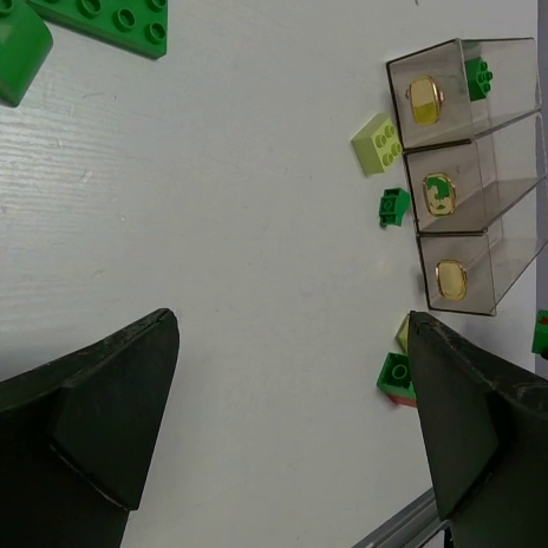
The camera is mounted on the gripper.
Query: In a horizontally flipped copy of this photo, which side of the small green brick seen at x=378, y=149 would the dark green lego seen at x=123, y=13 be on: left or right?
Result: right
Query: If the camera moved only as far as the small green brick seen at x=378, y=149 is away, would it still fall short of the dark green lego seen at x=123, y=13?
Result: no
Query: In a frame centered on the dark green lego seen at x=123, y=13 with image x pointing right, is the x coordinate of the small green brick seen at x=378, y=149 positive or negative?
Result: positive
